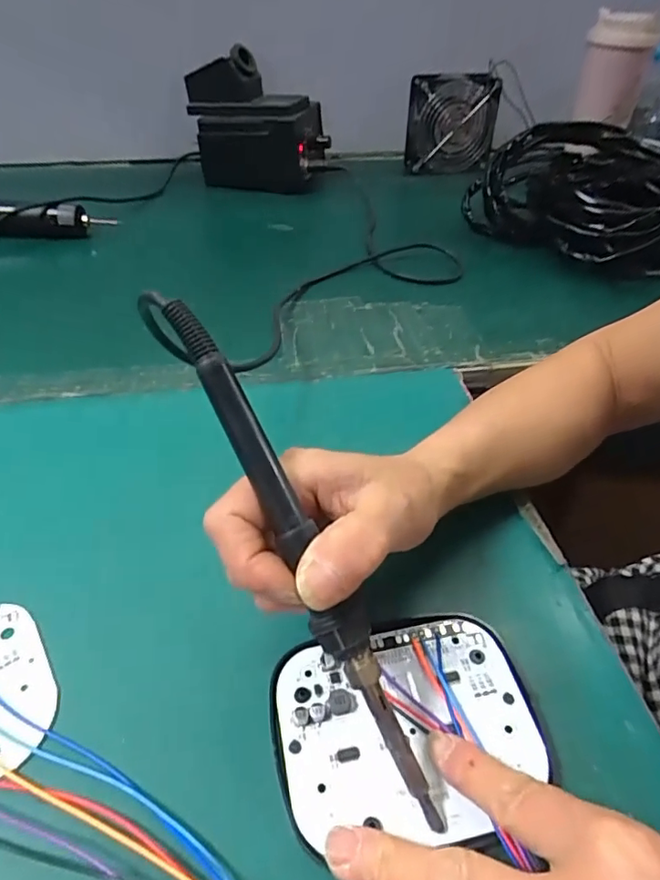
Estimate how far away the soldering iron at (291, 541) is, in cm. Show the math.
Edge pixels: (184, 303), (432, 828)
Real span parallel to the image plane ≈ 21.6 cm
Span in pixels = sqrt((432 - 184)^2 + (828 - 303)^2) = 581 px
Focal length ≈ 550 px
Distance from the camera = focal length * real span / span in pixels = 550 * 21.6 / 581 = 20.4 cm
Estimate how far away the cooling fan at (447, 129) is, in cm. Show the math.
Edge pixels: (452, 73), (452, 173)
Real span parallel to the image plane ≈ 14.0 cm
Span in pixels = 173 - 73 = 100 px
Distance from the camera = focal length * real span / span in pixels = 550 * 14.0 / 100 = 77.0 cm
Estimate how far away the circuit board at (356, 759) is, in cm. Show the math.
Edge pixels: (272, 740), (546, 740)
Real span parallel to the image plane ≈ 11.4 cm
Span in pixels = 546 - 272 = 274 px
Distance from the camera = focal length * real span / span in pixels = 550 * 11.4 / 274 = 22.9 cm
